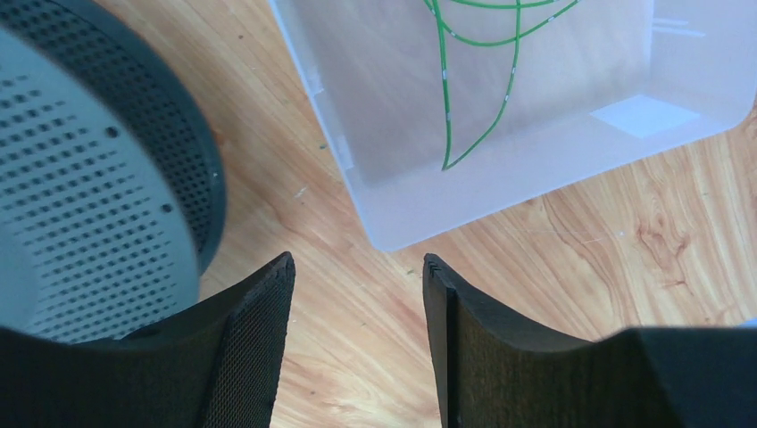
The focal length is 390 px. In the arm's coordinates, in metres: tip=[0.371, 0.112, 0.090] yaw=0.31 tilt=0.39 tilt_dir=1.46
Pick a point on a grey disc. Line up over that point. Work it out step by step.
Grey disc: at (101, 271)
Where the gripper would land: (342, 184)
Error right in the image ~ -0.097 m
Error up in the image ~ 0.001 m
Image right, in the arm's axes = (cos(yaw), sin(yaw)) = (cos(0.31), sin(0.31)) = (0.952, 0.305)
Image up, in the arm's axes = (-sin(yaw), cos(yaw)) = (-0.305, 0.952)
Move = error right * image right + error up * image up = -0.097 * (0.952, 0.305) + 0.001 * (-0.305, 0.952) = (-0.093, -0.029) m
New position = tip + move = (0.371, 0.112) + (-0.093, -0.029) = (0.278, 0.083) m
Length of the move = sqrt((-0.093)**2 + (-0.029)**2) = 0.097 m
Already lined up (within 0.02 m)? 0.097 >= 0.02, so no
